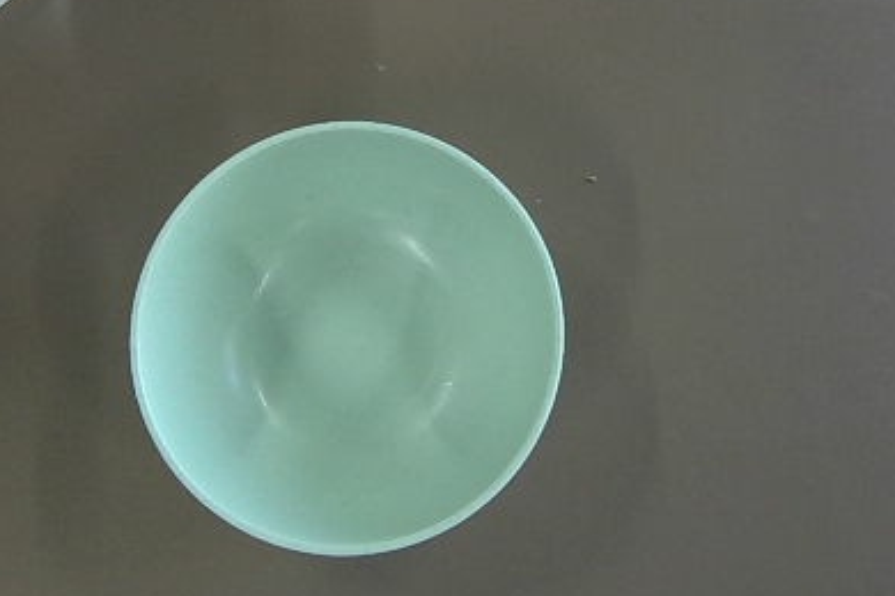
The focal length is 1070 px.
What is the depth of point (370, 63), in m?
0.408
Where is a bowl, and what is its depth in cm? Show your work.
Pixel: (221, 319)
Opposite edges: (346, 122), (346, 555)
Size in pixels = 555 - 122 = 433 px
Physical size ~ 13.5 cm
Distance = focal length * physical size / size in pixels = 1070 * 13.5 / 433 = 33.4 cm
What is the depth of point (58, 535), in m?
0.371
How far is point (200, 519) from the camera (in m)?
0.375
